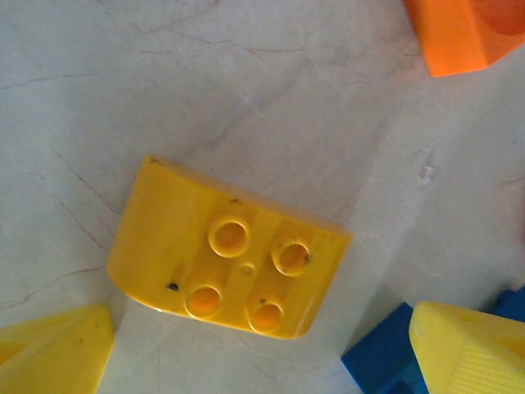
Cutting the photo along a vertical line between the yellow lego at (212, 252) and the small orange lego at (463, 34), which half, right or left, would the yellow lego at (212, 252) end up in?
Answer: Left.
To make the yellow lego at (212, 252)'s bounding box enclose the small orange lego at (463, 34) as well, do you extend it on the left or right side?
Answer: Right.
